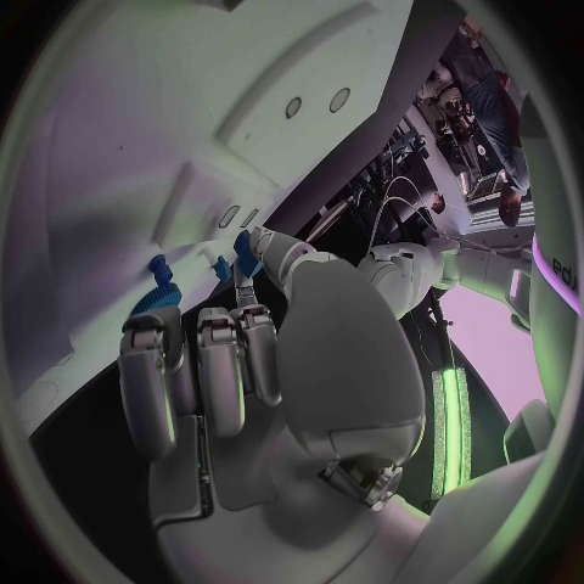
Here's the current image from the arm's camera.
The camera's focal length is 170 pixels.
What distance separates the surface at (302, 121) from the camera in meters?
0.092 m or so.
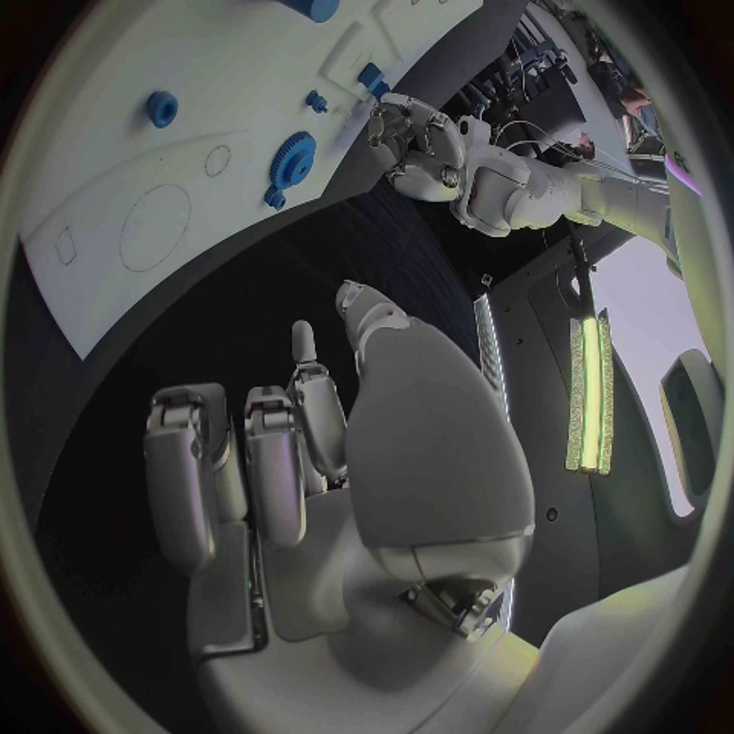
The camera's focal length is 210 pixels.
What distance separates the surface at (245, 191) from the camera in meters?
0.169 m or so.
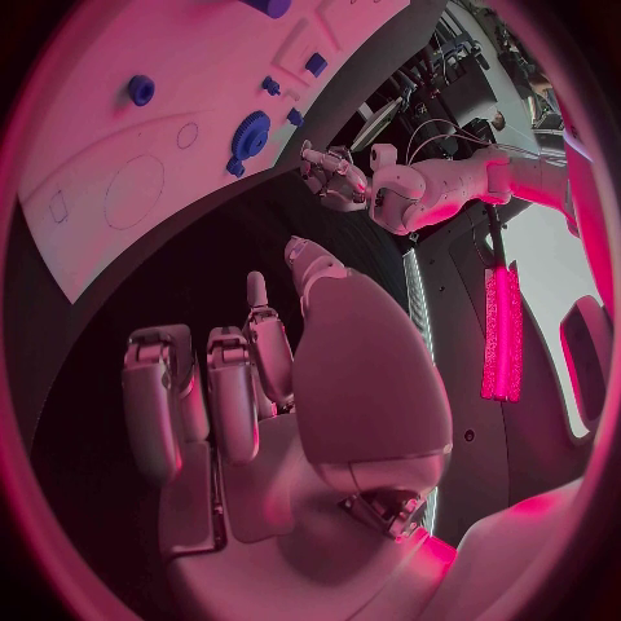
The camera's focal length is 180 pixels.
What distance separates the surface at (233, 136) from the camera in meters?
0.168 m or so.
